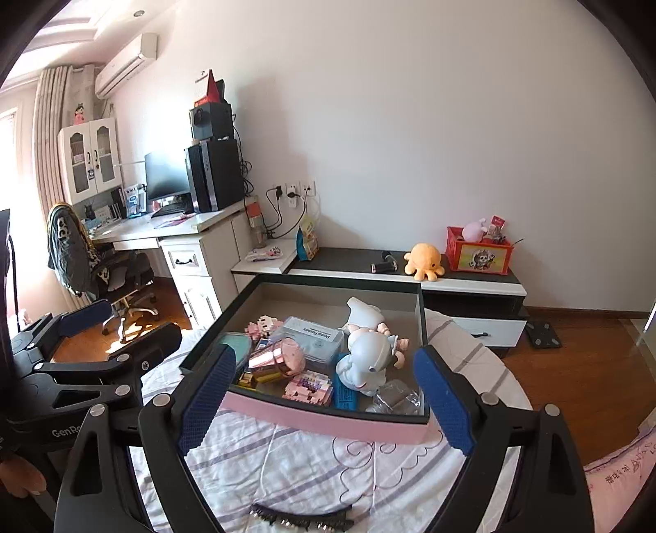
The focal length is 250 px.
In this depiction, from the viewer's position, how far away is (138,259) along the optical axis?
1500 mm

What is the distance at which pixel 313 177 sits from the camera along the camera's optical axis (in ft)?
4.292

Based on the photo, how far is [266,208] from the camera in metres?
1.441

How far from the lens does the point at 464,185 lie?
111.4 centimetres

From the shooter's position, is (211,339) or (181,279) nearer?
(211,339)

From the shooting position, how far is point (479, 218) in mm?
1173

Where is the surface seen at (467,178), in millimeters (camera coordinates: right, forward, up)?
(755, 1093, 537)

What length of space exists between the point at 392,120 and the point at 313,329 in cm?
119.0

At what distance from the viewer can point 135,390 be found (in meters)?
0.077

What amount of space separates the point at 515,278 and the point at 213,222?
152.3 cm

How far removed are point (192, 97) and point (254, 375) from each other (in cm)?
180.6

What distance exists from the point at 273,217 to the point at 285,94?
2.415 feet

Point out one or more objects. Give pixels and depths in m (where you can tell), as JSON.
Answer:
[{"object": "copper jar", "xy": [279, 361], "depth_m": 0.267}, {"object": "bed", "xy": [308, 471], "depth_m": 0.199}, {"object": "box", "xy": [328, 424], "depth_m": 0.220}, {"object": "hair clip", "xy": [301, 518]}]

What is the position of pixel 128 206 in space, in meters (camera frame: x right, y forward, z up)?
(-1.725, 1.681, 0.665)

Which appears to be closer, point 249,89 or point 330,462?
point 330,462

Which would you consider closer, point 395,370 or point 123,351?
point 123,351

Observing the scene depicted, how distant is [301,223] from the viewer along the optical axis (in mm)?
1324

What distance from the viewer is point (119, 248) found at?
1223 millimetres
